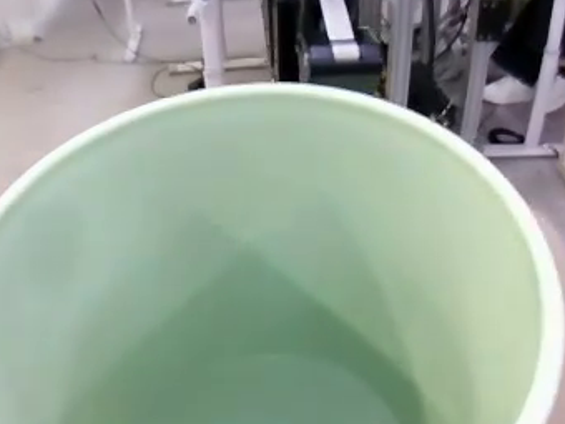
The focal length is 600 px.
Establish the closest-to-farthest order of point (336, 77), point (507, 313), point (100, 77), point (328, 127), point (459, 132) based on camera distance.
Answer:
point (507, 313), point (328, 127), point (336, 77), point (459, 132), point (100, 77)

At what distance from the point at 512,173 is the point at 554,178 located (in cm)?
16.5

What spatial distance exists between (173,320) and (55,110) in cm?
268.2

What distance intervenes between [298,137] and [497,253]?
0.045 meters

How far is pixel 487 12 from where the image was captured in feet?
5.631

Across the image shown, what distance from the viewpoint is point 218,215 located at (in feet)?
0.405

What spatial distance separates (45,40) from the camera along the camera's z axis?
327.3cm

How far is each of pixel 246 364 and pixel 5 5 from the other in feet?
12.341

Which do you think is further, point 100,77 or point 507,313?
point 100,77

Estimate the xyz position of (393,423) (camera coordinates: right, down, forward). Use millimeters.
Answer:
(27, 50, 137)

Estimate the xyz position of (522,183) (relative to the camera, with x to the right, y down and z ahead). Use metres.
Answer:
(0.874, -0.114, 2.086)

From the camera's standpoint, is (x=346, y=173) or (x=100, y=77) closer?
(x=346, y=173)

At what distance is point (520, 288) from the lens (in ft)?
0.279

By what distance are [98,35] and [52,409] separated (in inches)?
135.60

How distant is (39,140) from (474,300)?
2.535 metres

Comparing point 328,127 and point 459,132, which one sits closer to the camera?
point 328,127

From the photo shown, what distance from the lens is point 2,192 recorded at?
2.117 m

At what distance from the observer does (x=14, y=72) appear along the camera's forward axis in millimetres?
2947

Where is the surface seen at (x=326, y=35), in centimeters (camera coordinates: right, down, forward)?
(1.7, -6.5, 21.5)

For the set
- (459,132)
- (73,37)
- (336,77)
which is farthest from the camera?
(73,37)

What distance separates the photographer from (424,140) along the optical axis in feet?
0.342

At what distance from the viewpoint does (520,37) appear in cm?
236.1

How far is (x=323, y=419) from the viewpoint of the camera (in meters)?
0.151
